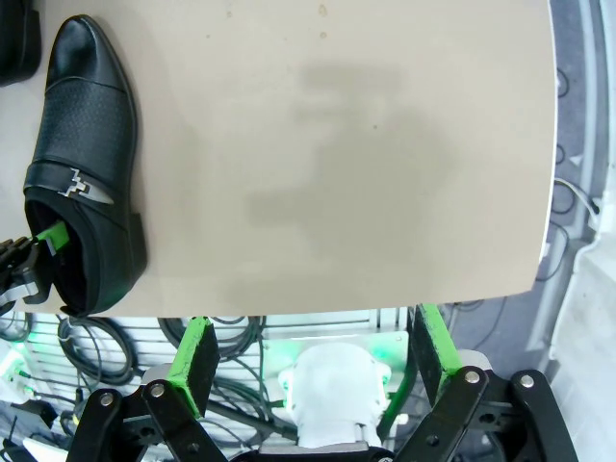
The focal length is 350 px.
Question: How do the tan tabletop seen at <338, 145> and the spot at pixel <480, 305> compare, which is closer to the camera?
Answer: The tan tabletop seen at <338, 145>.

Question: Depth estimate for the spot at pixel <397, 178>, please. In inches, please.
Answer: 11.7 inches.

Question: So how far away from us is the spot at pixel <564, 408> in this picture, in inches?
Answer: 51.2 inches.

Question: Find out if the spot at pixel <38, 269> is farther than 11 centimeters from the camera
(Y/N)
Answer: Y.

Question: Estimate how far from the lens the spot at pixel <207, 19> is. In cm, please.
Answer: 24.6 centimeters.

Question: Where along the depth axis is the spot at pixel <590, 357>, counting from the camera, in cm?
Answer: 108.4 centimeters.

